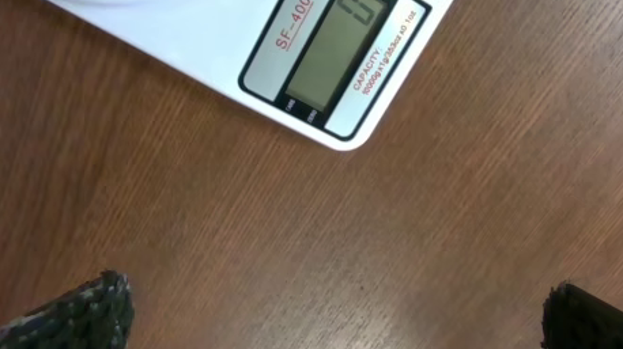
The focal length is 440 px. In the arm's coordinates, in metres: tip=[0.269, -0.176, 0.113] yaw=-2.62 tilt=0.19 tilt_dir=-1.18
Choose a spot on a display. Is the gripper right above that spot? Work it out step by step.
Display: pixel (355, 11)
Going straight down, the gripper lands at: (338, 151)
Offset right in the picture ≈ 0.006 m
Offset up in the picture ≈ 0.065 m
Picture right, in the arm's axes = (cos(yaw), sin(yaw)) = (cos(-2.62), sin(-2.62)) = (-0.867, -0.498)
Picture up, in the arm's axes = (-sin(yaw), cos(yaw)) = (0.498, -0.867)
Move = offset right * picture right + offset up * picture up = 0.006 * (-0.867, -0.498) + 0.065 * (0.498, -0.867) = (0.027, -0.059) m
New position = tip + move = (0.269, -0.176) + (0.027, -0.059) = (0.296, -0.235) m
Length of the move = sqrt(0.027^2 + (-0.059)^2) = 0.065 m
Lined up (within 0.02 m)? 0.065 >= 0.02, so no
